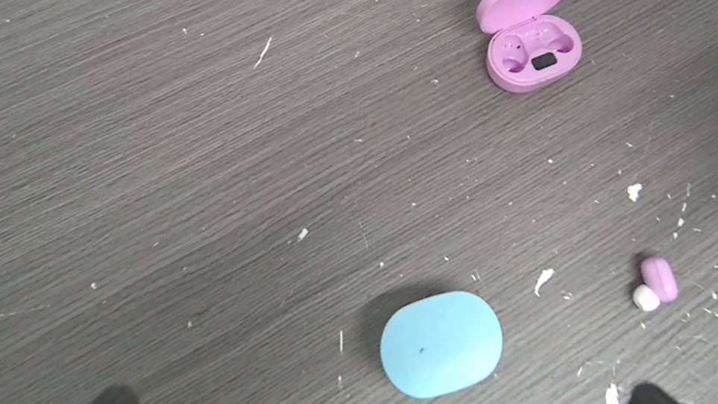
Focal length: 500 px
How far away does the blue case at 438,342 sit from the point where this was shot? Relative to the camera, the blue case at 438,342 sits at a depth of 23.4 centimeters.
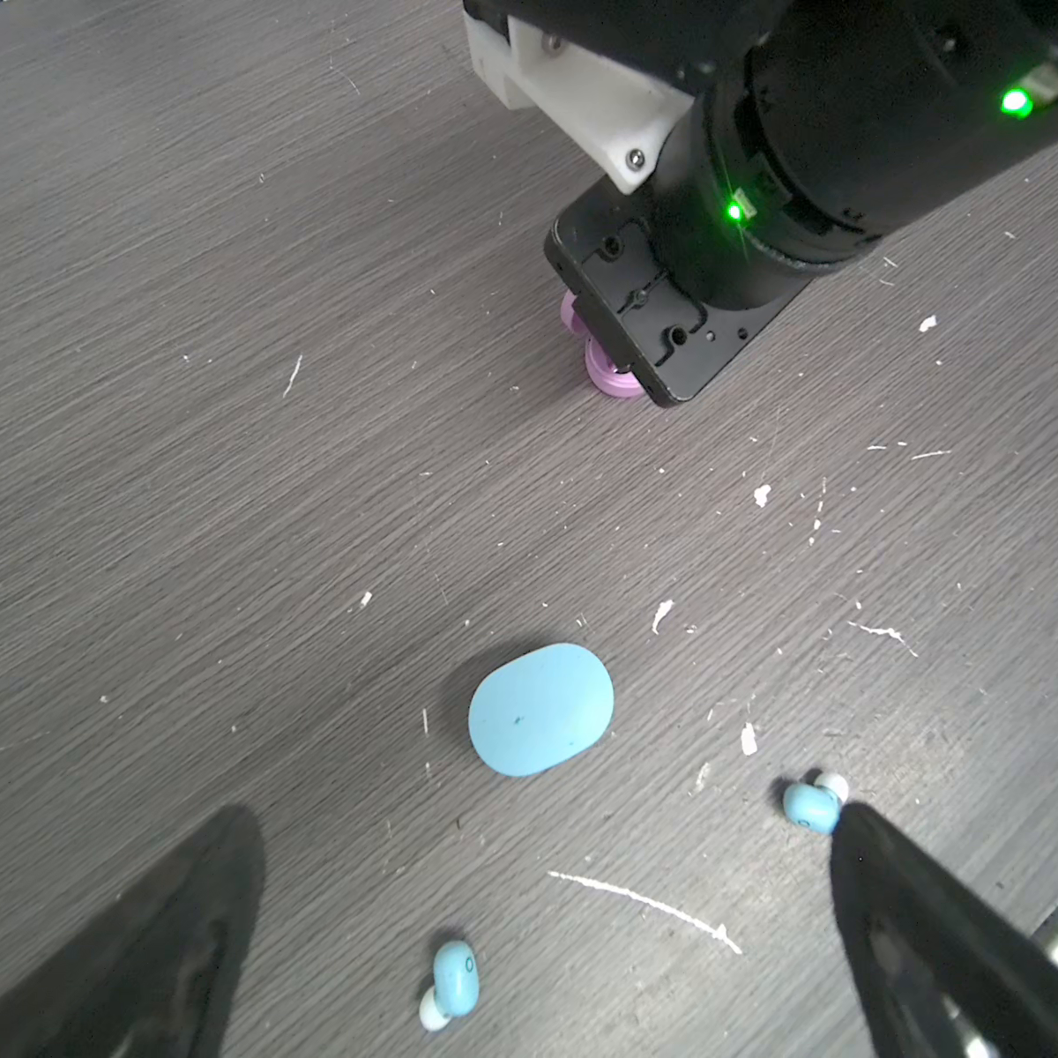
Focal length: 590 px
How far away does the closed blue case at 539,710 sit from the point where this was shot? Relative to the camera, the closed blue case at 539,710 sits at a depth of 22.8 centimeters.
